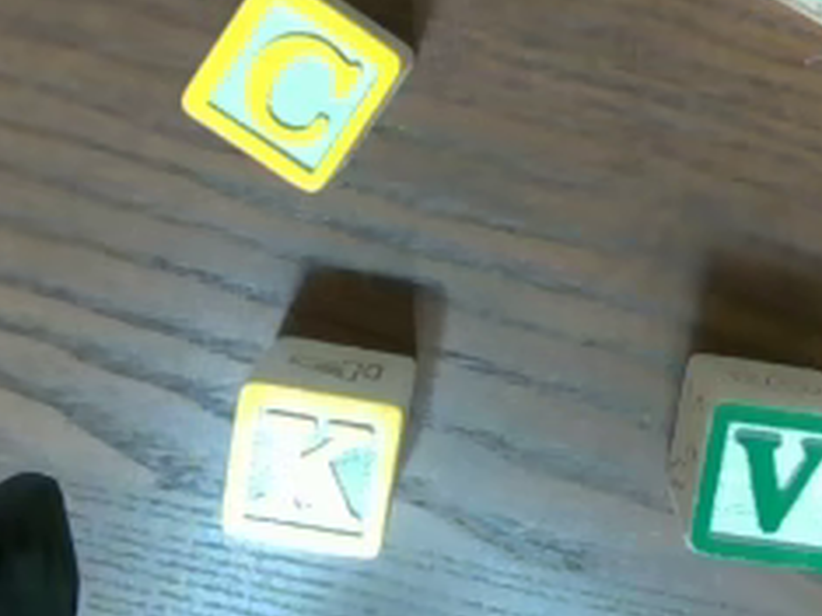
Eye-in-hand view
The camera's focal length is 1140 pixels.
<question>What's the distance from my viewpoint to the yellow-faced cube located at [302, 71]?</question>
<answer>201 millimetres or so.</answer>
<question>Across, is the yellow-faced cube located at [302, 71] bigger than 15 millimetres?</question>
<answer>Yes.</answer>
